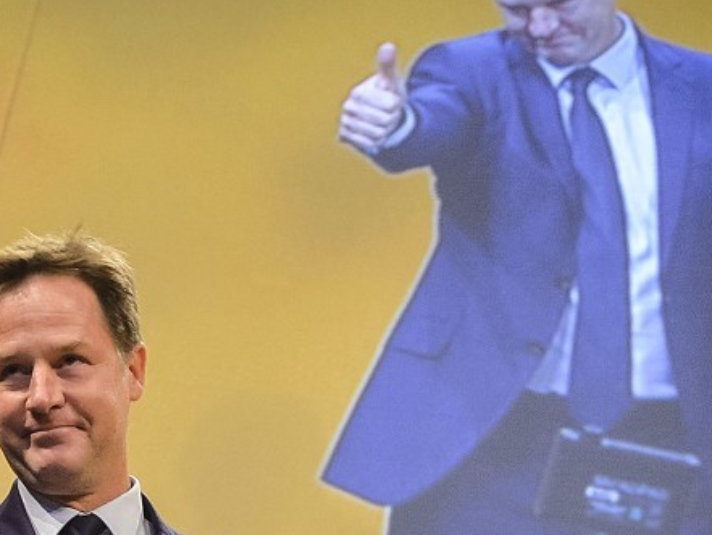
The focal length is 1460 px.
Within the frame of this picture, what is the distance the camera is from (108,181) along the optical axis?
284 centimetres

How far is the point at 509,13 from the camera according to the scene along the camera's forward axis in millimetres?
2987

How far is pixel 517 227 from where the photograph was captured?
2.77 metres

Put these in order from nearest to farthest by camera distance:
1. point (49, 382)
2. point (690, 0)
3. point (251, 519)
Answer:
point (49, 382) → point (251, 519) → point (690, 0)

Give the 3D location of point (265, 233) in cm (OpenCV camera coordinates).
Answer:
(-17, -6, 278)

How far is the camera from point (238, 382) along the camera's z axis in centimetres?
265

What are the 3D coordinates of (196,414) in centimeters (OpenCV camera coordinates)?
(-29, 26, 262)

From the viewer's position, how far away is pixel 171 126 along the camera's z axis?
2886 millimetres

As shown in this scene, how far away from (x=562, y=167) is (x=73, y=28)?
40.8 inches

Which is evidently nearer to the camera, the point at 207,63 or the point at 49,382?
the point at 49,382

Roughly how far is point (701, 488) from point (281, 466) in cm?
72

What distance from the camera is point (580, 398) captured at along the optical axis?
2.64m

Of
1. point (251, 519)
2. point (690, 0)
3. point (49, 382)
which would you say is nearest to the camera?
point (49, 382)

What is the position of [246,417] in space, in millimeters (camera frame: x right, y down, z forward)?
(-197, 270, 2624)

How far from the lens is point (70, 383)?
1557mm

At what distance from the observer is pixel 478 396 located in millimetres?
2643

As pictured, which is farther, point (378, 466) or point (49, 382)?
point (378, 466)

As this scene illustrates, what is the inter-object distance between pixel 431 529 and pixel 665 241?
70 centimetres

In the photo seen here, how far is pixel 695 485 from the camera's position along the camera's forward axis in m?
2.57

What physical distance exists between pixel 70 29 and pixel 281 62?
451mm

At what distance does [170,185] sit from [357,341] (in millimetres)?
485

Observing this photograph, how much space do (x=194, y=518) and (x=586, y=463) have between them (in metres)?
0.69
